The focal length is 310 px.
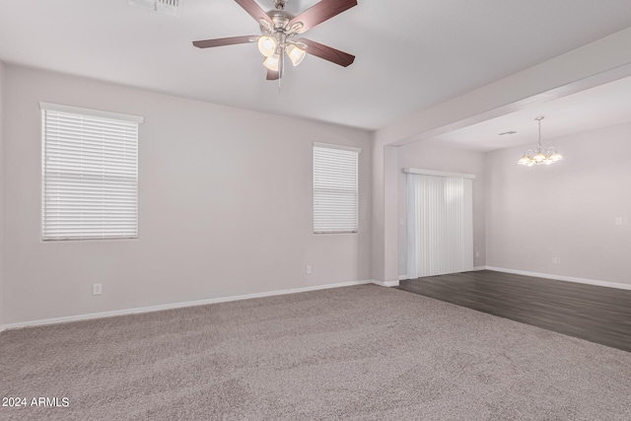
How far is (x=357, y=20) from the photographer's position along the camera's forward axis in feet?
8.26

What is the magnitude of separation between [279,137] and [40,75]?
289cm

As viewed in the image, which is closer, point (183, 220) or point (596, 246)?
point (183, 220)

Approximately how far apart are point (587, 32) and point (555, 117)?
2.64 meters

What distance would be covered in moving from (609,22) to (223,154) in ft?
14.0

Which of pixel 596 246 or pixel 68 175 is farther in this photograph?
pixel 596 246

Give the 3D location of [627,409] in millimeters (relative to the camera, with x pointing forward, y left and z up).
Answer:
(1895, -1920, -1225)

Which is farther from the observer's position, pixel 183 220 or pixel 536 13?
pixel 183 220

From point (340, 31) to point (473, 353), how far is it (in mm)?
3034

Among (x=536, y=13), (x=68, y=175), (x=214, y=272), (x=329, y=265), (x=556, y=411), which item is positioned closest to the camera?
(x=556, y=411)

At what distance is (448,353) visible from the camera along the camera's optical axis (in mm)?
2693

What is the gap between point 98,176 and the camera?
3.67 meters

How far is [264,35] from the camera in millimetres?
2363

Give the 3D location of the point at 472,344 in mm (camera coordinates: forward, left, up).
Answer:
(2879, -1470, -1254)

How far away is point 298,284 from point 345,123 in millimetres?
2801

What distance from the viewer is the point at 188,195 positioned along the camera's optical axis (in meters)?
4.18

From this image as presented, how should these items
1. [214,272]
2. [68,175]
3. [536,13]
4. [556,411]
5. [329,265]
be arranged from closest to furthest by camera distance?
1. [556,411]
2. [536,13]
3. [68,175]
4. [214,272]
5. [329,265]

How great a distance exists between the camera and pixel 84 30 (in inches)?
105

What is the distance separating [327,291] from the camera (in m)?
5.00

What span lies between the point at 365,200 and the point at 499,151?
3.88 m

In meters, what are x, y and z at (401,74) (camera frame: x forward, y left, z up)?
(3.45, -0.97, 1.53)

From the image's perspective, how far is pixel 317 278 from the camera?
202 inches

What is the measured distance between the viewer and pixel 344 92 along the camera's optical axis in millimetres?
3934
